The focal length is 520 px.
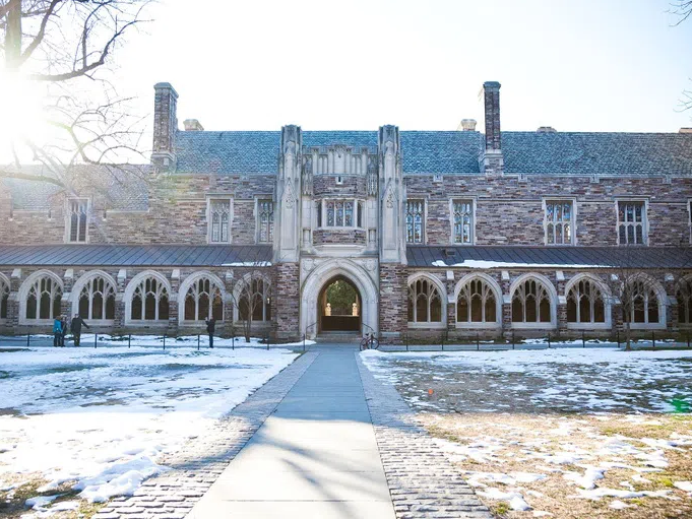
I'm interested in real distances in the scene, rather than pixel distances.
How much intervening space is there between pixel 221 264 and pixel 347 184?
7.48 metres

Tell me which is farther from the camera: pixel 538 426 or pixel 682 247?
pixel 682 247

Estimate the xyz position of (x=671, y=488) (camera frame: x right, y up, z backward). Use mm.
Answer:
(2783, -1958, -4571)

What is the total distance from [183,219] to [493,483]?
2668 centimetres

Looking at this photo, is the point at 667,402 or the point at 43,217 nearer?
the point at 667,402

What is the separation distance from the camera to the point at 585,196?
2915cm

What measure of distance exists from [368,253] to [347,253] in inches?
39.5

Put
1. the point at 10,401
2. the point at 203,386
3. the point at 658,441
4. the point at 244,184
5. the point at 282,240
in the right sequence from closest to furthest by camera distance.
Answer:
the point at 658,441 < the point at 10,401 < the point at 203,386 < the point at 282,240 < the point at 244,184

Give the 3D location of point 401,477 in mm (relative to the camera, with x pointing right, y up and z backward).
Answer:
(490, -1921, -4627)

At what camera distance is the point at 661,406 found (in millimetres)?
8556

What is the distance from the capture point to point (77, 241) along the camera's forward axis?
29004 mm

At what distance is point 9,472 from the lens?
473 cm

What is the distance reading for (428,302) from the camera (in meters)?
26.6

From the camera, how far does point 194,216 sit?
28.8 metres

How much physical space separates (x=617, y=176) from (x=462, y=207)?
8.58 metres

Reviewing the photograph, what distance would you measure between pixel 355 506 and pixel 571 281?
25.1m

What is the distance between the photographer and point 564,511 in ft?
13.1

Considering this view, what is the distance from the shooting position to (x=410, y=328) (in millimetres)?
26512

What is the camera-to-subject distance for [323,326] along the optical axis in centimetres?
3213

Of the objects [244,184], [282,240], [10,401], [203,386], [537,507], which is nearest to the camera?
[537,507]

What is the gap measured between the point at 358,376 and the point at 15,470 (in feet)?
26.6

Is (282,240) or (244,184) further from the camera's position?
(244,184)

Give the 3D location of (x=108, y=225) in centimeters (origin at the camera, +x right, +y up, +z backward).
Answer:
(-1324, 187, -2880)
